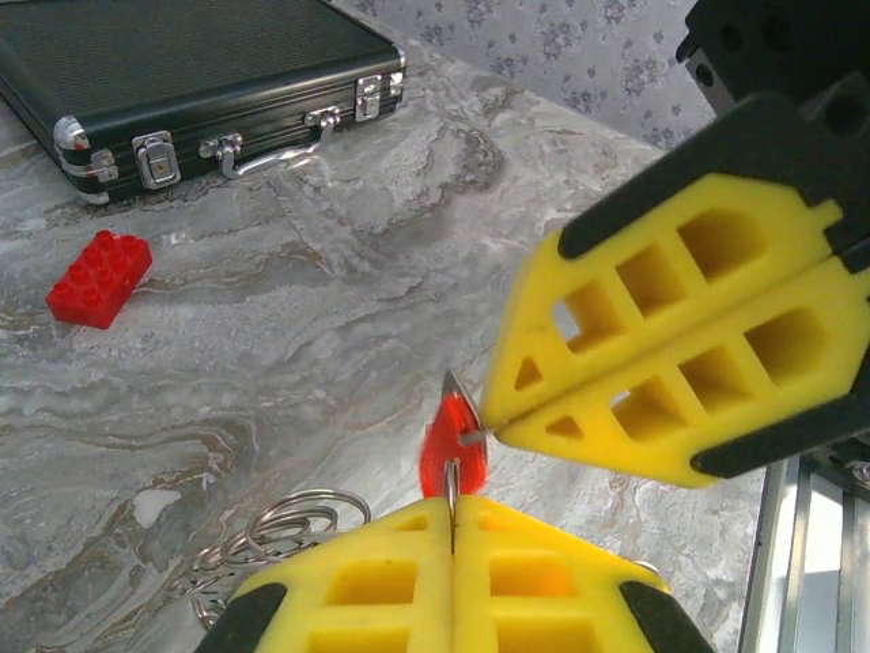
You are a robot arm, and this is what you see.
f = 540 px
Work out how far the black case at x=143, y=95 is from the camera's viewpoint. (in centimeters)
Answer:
About 37.0 centimetres.
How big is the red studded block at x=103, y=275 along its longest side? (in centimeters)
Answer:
About 6.4 centimetres.
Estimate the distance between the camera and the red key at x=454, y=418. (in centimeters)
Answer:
About 11.0 centimetres.
